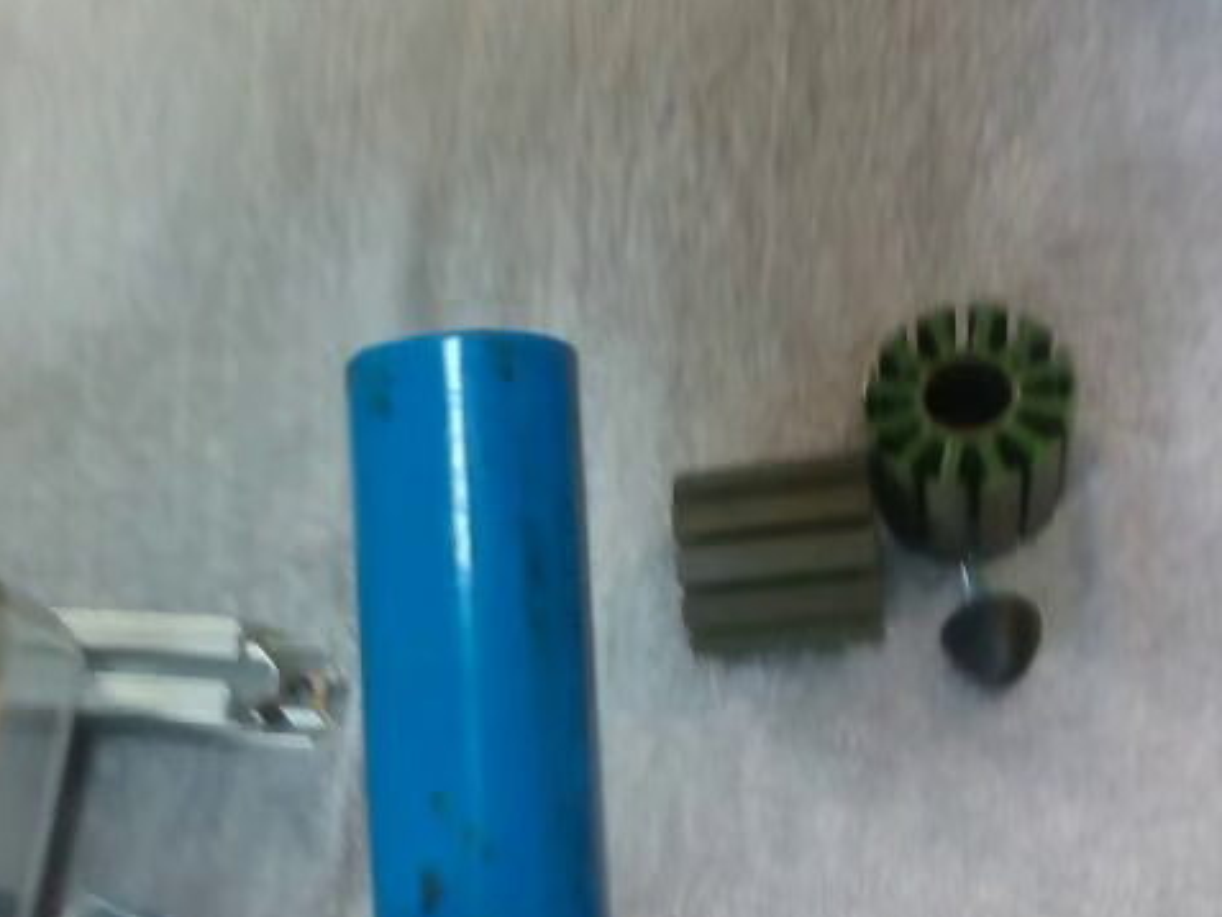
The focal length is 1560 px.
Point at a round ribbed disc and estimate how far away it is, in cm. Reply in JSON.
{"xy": [969, 395], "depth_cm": 31.6}
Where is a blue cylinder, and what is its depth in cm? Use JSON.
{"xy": [472, 580], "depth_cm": 9.7}
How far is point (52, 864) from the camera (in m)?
0.39
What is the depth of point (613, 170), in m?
0.40
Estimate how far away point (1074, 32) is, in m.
0.37
